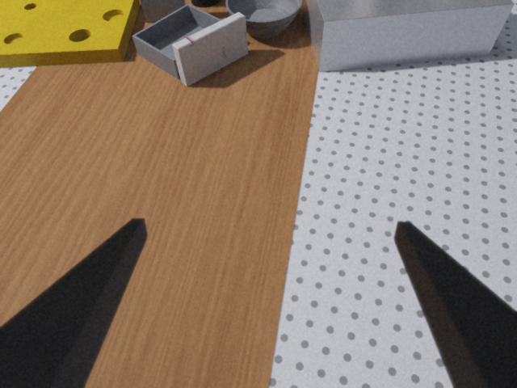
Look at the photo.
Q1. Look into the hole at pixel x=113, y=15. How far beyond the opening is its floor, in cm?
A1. 0.6

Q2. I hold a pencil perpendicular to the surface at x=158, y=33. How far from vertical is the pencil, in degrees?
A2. 90

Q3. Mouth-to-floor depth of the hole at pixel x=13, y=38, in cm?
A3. 0.5

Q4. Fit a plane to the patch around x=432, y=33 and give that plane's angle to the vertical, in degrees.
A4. 0

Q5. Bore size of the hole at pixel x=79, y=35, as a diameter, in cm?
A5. 2.3

